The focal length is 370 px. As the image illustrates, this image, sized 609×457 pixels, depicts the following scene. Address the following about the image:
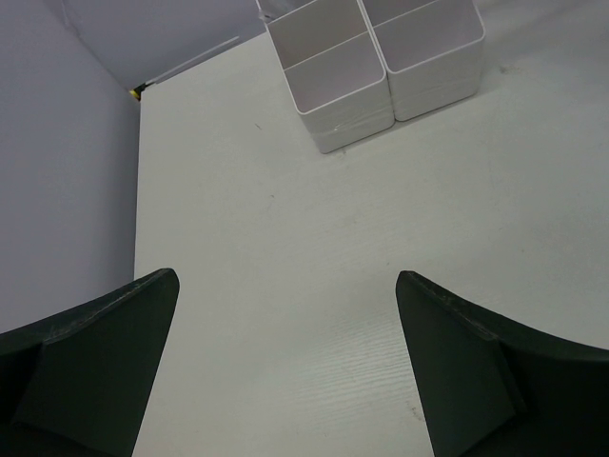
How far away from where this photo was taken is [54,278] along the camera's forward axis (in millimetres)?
387

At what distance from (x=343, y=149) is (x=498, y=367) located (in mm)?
371

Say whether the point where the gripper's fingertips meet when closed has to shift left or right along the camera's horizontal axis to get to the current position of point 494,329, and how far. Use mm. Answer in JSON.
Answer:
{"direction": "right", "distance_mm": 50}

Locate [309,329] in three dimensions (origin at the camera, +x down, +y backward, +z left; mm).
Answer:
(89, -350, -8)

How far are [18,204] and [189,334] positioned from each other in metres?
0.22

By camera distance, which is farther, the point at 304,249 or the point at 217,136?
the point at 217,136

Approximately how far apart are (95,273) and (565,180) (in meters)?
0.50

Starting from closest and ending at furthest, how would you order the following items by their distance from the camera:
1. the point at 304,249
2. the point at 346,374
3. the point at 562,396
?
1. the point at 562,396
2. the point at 346,374
3. the point at 304,249

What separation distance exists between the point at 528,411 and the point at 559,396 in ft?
0.03

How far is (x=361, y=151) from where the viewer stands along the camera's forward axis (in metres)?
0.41

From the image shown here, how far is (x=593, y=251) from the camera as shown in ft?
0.96

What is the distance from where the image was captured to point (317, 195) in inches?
16.17

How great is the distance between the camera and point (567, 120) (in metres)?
0.35

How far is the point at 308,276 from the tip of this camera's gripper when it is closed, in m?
0.23

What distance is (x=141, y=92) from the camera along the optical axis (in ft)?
2.17

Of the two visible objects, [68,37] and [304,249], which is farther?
[68,37]

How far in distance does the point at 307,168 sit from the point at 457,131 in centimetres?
16.4

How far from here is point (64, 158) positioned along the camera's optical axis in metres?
0.46

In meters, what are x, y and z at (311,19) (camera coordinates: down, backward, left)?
(-0.226, -0.388, -0.011)

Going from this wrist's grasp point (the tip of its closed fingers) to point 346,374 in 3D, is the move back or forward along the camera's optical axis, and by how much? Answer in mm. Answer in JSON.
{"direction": "forward", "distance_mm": 172}

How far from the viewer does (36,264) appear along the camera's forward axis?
0.37 metres

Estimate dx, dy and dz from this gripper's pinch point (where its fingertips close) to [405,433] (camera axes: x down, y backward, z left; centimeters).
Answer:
(13.8, -13.8, -8.7)

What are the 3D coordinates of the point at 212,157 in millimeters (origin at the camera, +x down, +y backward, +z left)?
(-103, -496, 118)

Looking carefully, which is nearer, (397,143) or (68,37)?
(397,143)

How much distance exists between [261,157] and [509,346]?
418mm

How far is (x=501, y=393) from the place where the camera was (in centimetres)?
7.2

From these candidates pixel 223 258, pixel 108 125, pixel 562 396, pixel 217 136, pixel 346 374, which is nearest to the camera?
pixel 562 396
